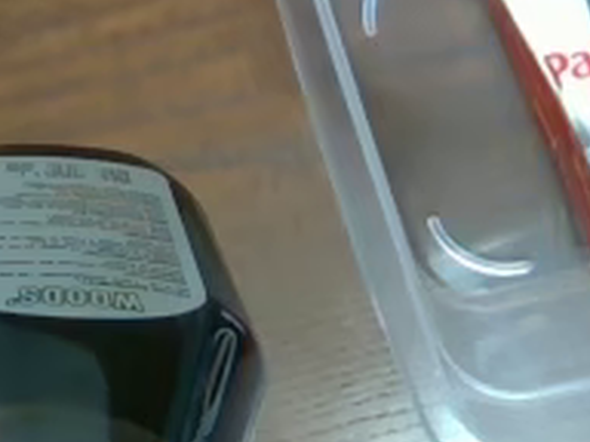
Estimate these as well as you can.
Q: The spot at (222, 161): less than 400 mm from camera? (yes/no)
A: Yes
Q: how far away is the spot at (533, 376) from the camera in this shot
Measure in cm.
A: 31.0 cm
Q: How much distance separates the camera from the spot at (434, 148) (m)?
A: 0.299 m
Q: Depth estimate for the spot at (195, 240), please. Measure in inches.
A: 5.8 in
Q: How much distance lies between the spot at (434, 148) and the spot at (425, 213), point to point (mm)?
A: 19 mm
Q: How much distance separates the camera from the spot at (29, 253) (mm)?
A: 132 mm
